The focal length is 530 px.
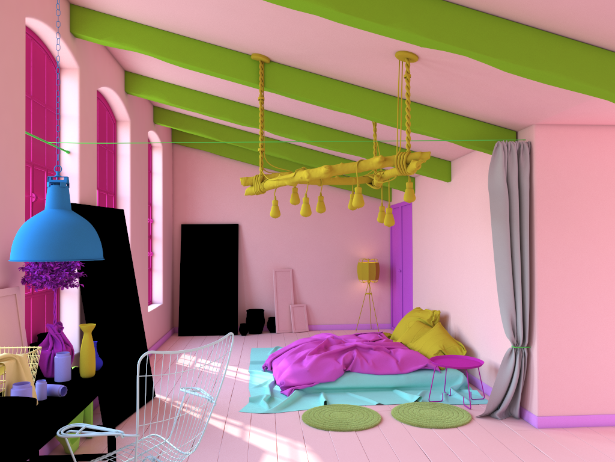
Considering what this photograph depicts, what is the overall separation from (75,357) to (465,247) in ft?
15.8

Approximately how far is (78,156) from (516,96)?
424 cm

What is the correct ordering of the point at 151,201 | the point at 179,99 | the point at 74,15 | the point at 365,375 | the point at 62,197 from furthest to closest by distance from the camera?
the point at 151,201 → the point at 179,99 → the point at 365,375 → the point at 74,15 → the point at 62,197

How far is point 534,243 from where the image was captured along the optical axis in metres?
5.17

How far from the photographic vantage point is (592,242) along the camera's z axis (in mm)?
5198

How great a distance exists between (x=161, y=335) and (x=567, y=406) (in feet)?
22.4

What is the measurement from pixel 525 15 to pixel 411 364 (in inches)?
177

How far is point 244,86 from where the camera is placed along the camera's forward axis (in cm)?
646

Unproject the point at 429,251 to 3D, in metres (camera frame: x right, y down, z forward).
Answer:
(1.95, 0.22, 8.52)

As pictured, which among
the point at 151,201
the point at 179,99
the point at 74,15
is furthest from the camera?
the point at 151,201

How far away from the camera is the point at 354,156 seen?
29.1ft

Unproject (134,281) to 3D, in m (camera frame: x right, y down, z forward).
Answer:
(-2.02, 0.52, 6.22)

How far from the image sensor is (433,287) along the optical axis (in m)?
8.32

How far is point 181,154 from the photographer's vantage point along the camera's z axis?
1085 cm

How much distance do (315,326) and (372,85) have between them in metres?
6.66

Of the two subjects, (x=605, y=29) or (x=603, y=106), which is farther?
(x=603, y=106)

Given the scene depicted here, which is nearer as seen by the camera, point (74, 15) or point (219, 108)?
point (74, 15)

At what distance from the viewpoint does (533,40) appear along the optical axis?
134 inches

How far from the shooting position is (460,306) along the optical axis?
23.4 feet

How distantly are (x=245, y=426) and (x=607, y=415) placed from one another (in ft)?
11.6

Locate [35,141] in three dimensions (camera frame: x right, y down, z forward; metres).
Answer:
(-2.50, -0.88, 4.90)

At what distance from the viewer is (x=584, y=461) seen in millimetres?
4342

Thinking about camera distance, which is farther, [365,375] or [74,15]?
[365,375]
